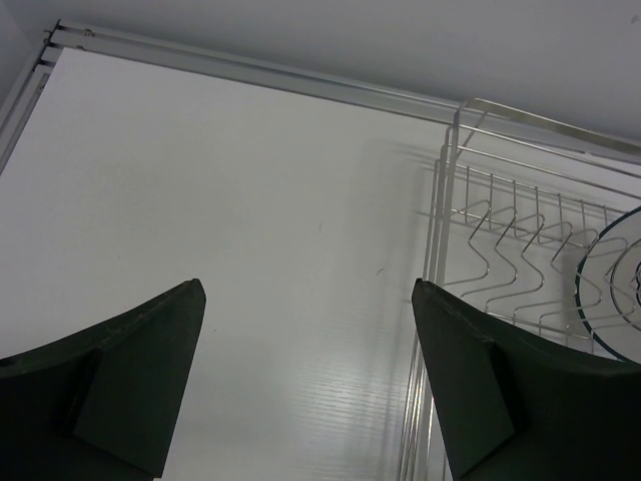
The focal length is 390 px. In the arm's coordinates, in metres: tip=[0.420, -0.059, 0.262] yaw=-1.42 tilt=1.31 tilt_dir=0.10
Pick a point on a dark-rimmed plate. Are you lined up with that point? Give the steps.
Dark-rimmed plate: at (613, 291)
Spot straight below the gripper: (272, 369)
Gap right in the picture ≈ 0.361 m
Gap up in the picture ≈ 0.077 m
Picture right, in the arm's axes = (cos(yaw), sin(yaw)) = (cos(-1.42), sin(-1.42)) = (0.150, -0.989)
Picture up, in the arm's axes = (-sin(yaw), cos(yaw)) = (0.989, 0.150)
Move = gap right * picture right + gap up * picture up = 0.361 * (0.150, -0.989) + 0.077 * (0.989, 0.150) = (0.130, -0.345) m
New position = tip + move = (0.420, -0.059) + (0.130, -0.345) = (0.550, -0.404) m
Distance to move = sqrt(0.130^2 + (-0.345)^2) = 0.369 m
Lined up (within 0.02 m)? 0.369 >= 0.02, so no
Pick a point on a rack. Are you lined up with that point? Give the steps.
Rack: at (501, 230)
Spot straight below the gripper: (272, 369)
Gap right in the picture ≈ 0.266 m
Gap up in the picture ≈ 0.160 m
Picture right, in the arm's axes = (cos(yaw), sin(yaw)) = (cos(-1.42), sin(-1.42)) = (0.150, -0.989)
Picture up, in the arm's axes = (-sin(yaw), cos(yaw)) = (0.989, 0.150)
Move = gap right * picture right + gap up * picture up = 0.266 * (0.150, -0.989) + 0.160 * (0.989, 0.150) = (0.198, -0.239) m
New position = tip + move = (0.420, -0.059) + (0.198, -0.239) = (0.618, -0.298) m
Distance to move = sqrt(0.198^2 + (-0.239)^2) = 0.310 m
Lined up (within 0.02 m)? 0.310 >= 0.02, so no
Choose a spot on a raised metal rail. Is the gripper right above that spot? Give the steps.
Raised metal rail: at (250, 69)
Spot straight below the gripper: (272, 369)
Gap right in the picture ≈ -0.046 m
Gap up in the picture ≈ 0.371 m
Picture right, in the arm's axes = (cos(yaw), sin(yaw)) = (cos(-1.42), sin(-1.42)) = (0.150, -0.989)
Picture up, in the arm's axes = (-sin(yaw), cos(yaw)) = (0.989, 0.150)
Move = gap right * picture right + gap up * picture up = -0.046 * (0.150, -0.989) + 0.371 * (0.989, 0.150) = (0.360, 0.101) m
New position = tip + move = (0.420, -0.059) + (0.360, 0.101) = (0.780, 0.042) m
Distance to move = sqrt(0.360^2 + 0.101^2) = 0.374 m
Lined up (within 0.02 m)? 0.374 >= 0.02, so no
